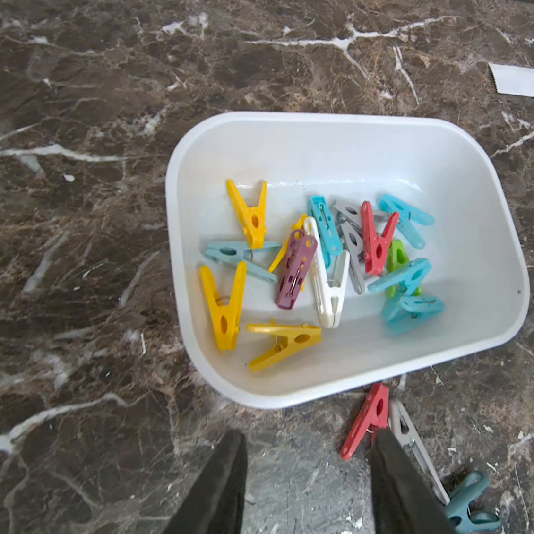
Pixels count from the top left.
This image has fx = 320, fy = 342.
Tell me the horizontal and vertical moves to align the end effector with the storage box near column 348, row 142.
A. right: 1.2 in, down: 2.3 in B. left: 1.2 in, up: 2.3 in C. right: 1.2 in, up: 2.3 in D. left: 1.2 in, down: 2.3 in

C. right: 1.2 in, up: 2.3 in

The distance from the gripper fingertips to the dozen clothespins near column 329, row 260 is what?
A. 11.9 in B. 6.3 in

B. 6.3 in

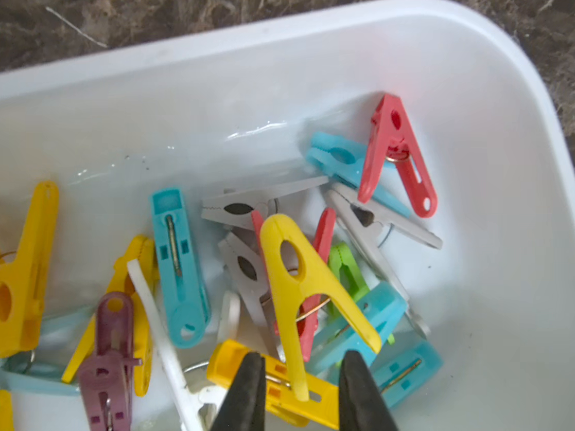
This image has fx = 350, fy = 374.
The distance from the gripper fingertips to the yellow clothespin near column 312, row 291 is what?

1.1 in

